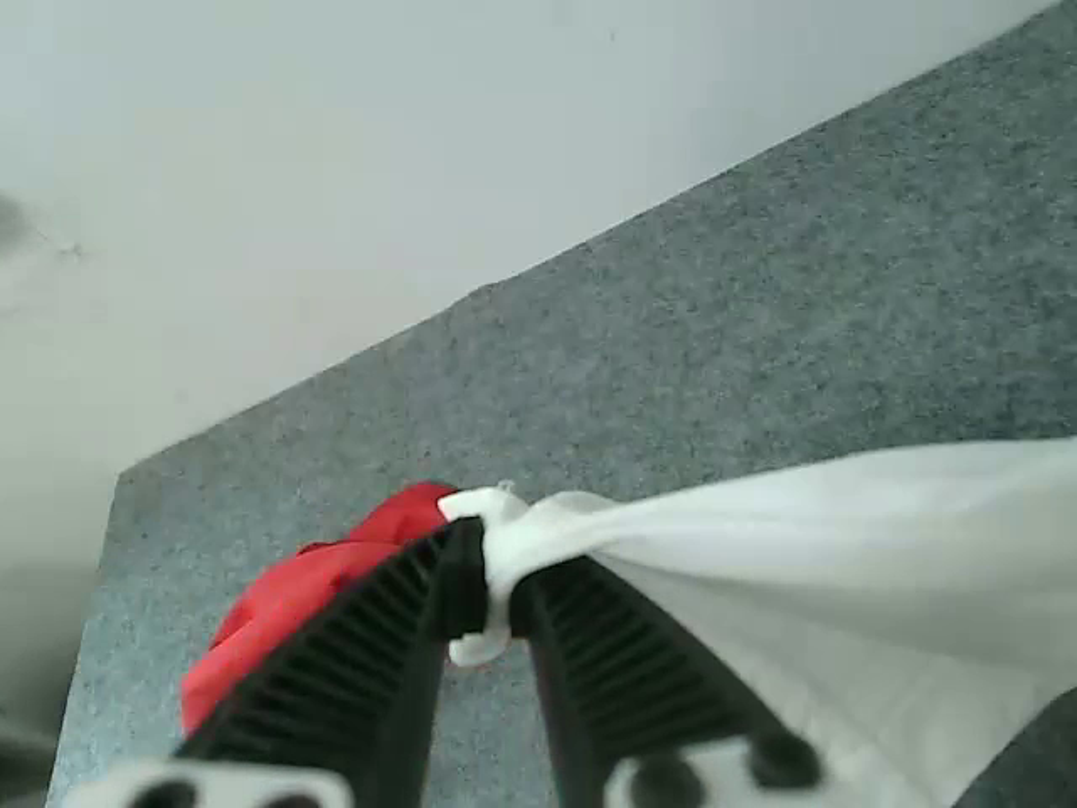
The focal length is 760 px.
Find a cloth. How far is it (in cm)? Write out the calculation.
Location: (305, 581)
Edges: (181, 689), (432, 484)
Span in the image = sqrt((432 - 181)^2 + (689 - 484)^2) = 324 px
Real span ≈ 18.1 cm
Depth = focal length * real span / span in the image = 760 * 18.1 / 324 = 42.5 cm
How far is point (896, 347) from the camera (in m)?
0.417
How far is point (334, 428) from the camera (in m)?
0.592
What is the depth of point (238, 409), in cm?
65.4
